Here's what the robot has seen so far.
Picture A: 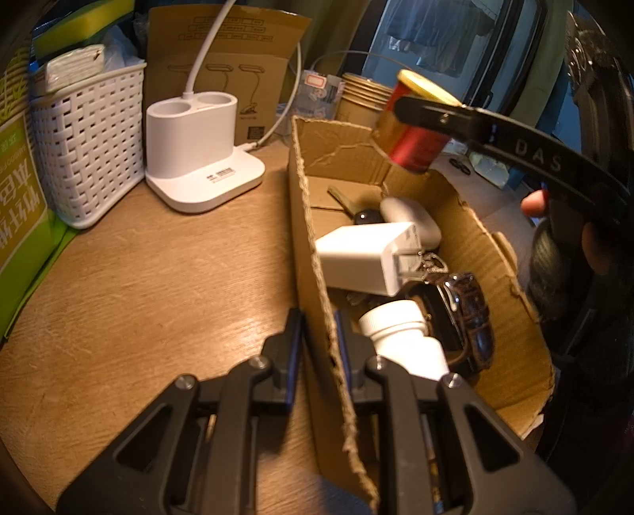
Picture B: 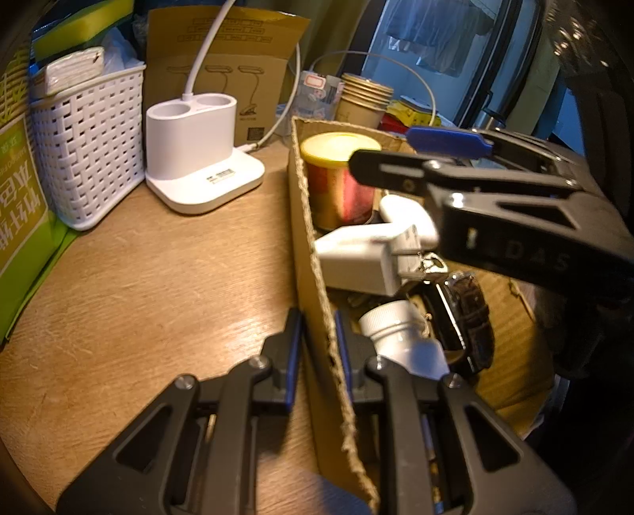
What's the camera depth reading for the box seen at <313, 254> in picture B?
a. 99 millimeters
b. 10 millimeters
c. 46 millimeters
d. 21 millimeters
a

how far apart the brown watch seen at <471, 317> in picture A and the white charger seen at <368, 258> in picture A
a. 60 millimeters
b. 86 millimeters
a

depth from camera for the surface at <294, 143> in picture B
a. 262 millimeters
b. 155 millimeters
b

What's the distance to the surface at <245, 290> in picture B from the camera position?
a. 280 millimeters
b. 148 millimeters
b

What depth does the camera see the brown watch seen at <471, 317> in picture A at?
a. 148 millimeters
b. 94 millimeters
b

